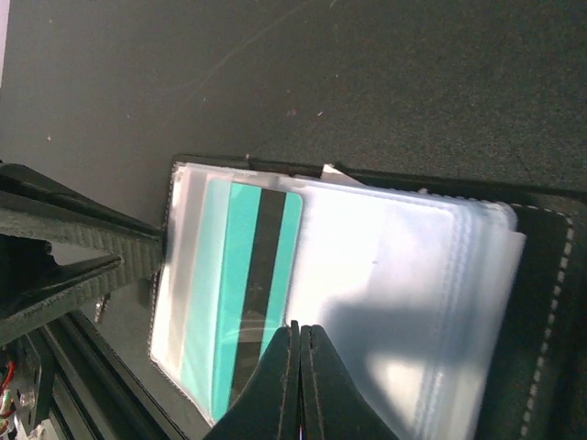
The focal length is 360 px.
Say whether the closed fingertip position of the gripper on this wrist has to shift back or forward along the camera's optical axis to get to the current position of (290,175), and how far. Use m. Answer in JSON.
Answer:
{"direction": "forward", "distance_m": 0.029}

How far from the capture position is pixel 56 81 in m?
0.32

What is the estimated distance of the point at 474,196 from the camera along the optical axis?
0.09 m

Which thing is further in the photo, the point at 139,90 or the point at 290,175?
the point at 139,90

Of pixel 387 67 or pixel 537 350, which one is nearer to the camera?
pixel 537 350

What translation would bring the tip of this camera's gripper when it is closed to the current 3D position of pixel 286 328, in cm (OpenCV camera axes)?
(-0.4, -0.7, -0.7)

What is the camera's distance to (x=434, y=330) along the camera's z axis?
0.08 metres

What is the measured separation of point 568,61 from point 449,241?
0.04m

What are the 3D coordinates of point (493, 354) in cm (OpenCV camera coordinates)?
(4.7, 3.0, 8.1)

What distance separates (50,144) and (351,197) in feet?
1.06

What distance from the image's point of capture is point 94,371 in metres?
0.24

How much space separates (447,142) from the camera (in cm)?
9.1

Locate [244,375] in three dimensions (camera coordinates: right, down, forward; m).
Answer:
(-0.016, 0.053, 0.122)

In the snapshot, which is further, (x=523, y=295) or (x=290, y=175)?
(x=290, y=175)

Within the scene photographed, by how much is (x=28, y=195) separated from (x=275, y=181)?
0.11 metres

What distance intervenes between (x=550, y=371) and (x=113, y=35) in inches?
11.11

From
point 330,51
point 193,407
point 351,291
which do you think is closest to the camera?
point 351,291

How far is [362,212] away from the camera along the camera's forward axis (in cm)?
9.5

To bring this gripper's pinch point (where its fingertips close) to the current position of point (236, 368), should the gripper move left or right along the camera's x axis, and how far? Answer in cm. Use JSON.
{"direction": "left", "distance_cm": 2.1}

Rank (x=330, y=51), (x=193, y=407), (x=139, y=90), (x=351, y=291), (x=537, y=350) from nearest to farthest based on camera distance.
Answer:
(x=537, y=350), (x=351, y=291), (x=330, y=51), (x=193, y=407), (x=139, y=90)

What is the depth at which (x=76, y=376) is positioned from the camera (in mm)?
244

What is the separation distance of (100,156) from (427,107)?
0.715 feet

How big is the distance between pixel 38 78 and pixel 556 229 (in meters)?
0.44

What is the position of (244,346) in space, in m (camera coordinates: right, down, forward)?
(-0.015, 0.043, 0.123)

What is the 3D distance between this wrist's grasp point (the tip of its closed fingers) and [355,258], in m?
0.03

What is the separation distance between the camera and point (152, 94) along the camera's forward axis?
0.20m

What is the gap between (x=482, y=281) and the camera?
78 millimetres
